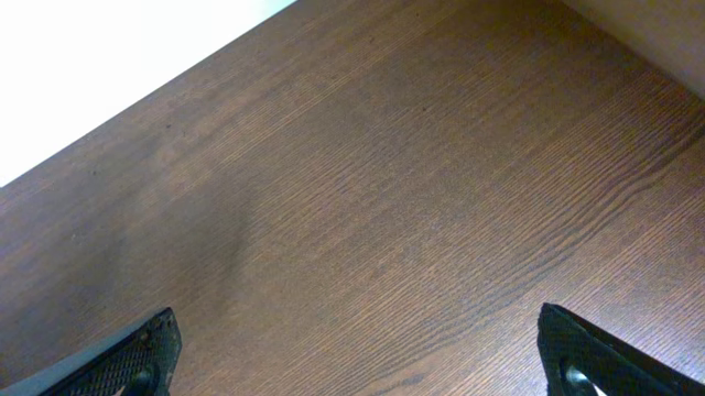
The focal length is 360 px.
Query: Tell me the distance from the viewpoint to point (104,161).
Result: ~40 centimetres
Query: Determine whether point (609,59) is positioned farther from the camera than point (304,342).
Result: yep
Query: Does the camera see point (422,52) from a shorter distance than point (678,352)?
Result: nope
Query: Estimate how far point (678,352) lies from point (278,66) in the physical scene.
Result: ~46 centimetres
